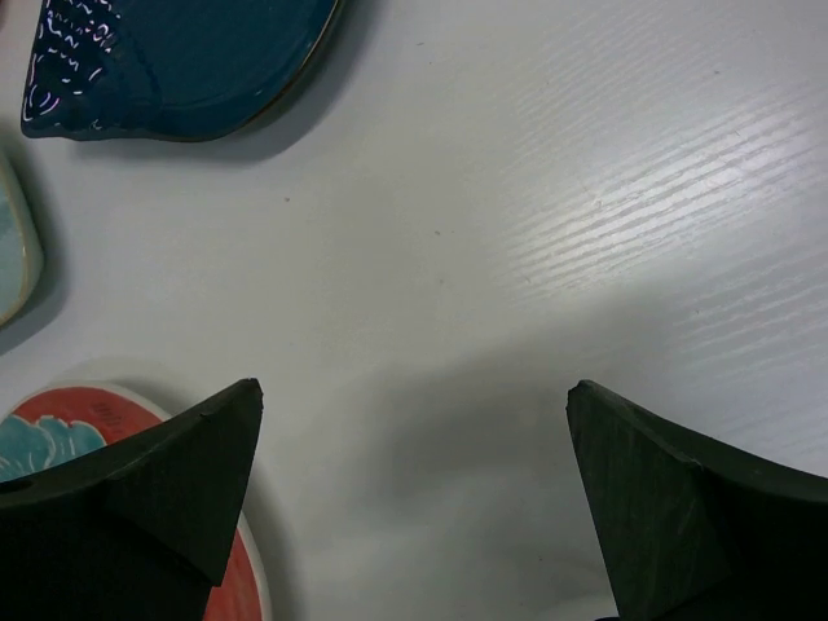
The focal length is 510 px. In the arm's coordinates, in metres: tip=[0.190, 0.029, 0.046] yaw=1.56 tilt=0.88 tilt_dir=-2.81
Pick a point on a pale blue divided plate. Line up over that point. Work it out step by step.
Pale blue divided plate: pixel (21, 255)
Going straight down, the gripper lands at: (474, 362)
Offset right in the picture ≈ -0.265 m
Offset up in the picture ≈ 0.051 m
Picture right, in the arm's axes = (cos(yaw), sin(yaw)) = (cos(1.56), sin(1.56)) = (0.011, 1.000)
Picture up, in the arm's axes = (-sin(yaw), cos(yaw)) = (-1.000, 0.011)
Move = offset right × picture right + offset up × picture up = -0.265 × (0.011, 1.000) + 0.051 × (-1.000, 0.011) = (-0.054, -0.264) m
New position = tip + move = (0.190, 0.029) + (-0.054, -0.264) = (0.136, -0.235) m
Length of the move = √((-0.054)² + (-0.264)²) = 0.269 m
Lined up to begin with (within 0.02 m)? 0.269 ≥ 0.02, so no
